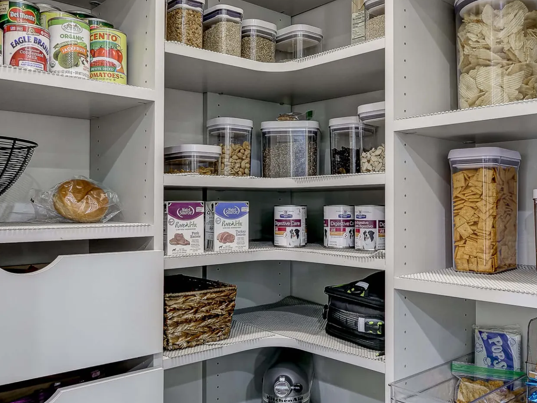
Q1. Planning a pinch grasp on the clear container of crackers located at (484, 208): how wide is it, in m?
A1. approximately 0.135 m

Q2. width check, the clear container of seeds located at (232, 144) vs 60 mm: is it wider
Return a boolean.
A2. true

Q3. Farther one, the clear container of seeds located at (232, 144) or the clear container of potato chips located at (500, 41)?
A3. the clear container of seeds

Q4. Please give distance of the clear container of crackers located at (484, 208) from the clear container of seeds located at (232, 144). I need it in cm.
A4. approximately 64.3 cm

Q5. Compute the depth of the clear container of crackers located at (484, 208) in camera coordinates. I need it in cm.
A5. approximately 128.7 cm

